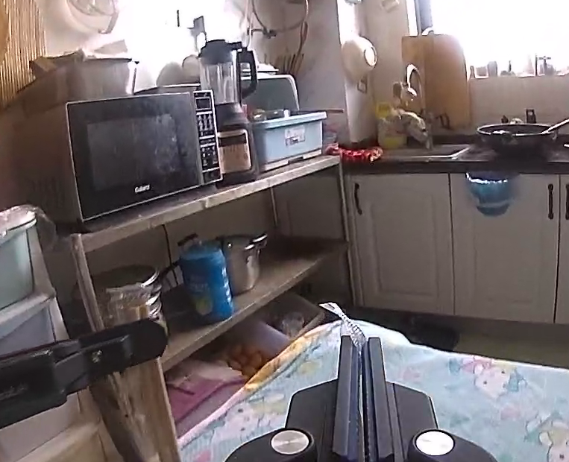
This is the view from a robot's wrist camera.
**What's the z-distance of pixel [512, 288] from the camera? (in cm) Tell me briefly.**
Somewhere near 155 cm.

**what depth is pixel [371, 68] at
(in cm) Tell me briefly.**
204 cm from the camera.

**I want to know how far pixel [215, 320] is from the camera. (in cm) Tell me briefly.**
Roughly 126 cm from the viewpoint.

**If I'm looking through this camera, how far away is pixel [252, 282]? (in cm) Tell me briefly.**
146 cm or so.

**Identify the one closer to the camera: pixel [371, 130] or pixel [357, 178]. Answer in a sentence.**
The closer one is pixel [357, 178].

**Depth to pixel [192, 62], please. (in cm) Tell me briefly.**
145 cm or so.

